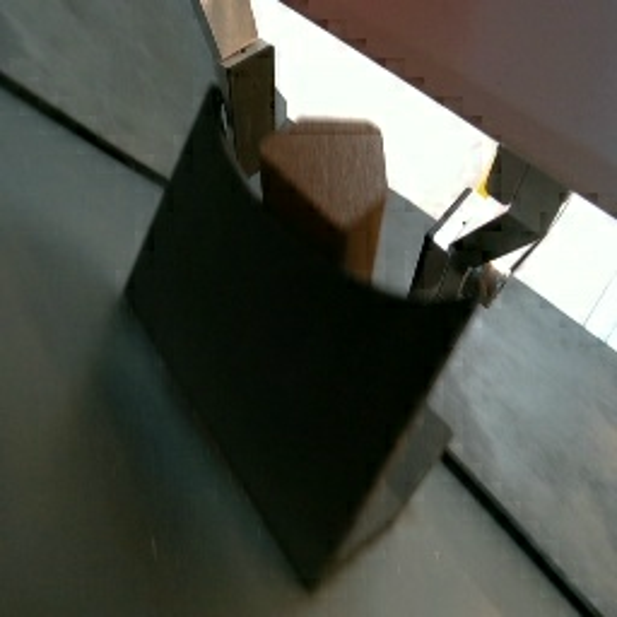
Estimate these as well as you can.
Operator: Distance of pixel 145,51 from the lens?
Robot: 0.374 m.
Operator: Okay, pixel 271,478 versus pixel 92,292: which one's closer to the camera?
Robot: Pixel 271,478.
Operator: Tell me how far into the scene pixel 54,145 sits, measured from the camera.
Robot: 0.252 m.
Operator: What's the camera-distance offset of pixel 589,396 beyond pixel 601,553?
Robot: 0.068 m.
Operator: Distance of pixel 20,406 from the lens?
Robot: 0.085 m.
Operator: I'm wondering how far pixel 92,292 is from pixel 589,396.
Robot: 0.383 m.
